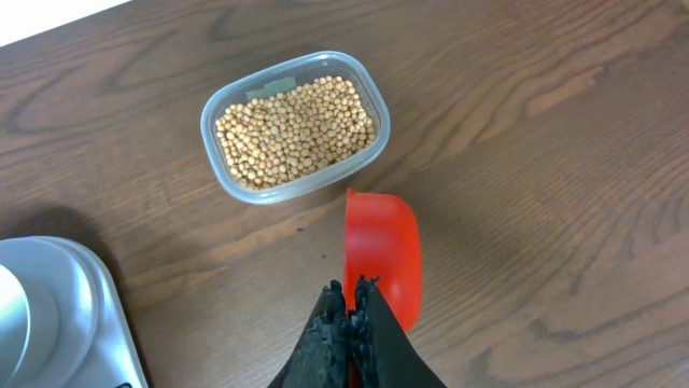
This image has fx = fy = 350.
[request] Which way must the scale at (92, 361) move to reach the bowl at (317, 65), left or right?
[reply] right
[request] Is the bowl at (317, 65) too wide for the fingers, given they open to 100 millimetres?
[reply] yes
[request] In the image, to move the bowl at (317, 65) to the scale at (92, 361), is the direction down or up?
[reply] down
